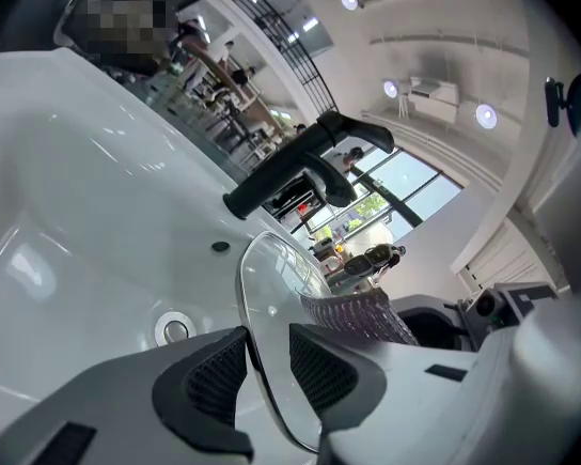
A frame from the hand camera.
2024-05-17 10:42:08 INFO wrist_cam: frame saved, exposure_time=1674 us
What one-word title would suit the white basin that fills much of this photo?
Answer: Sink
Would the point @ (354, 315) be farther from the viewpoint than the spot at pixel (344, 225)? Write 1 for yes and 0 for no.
Answer: 0
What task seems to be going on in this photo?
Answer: A gripper seems to be handling a clear, rimmed object in a basin, perhaps to wash it.
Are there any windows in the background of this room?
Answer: Yes, there are.
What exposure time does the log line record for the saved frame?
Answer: 1674 us
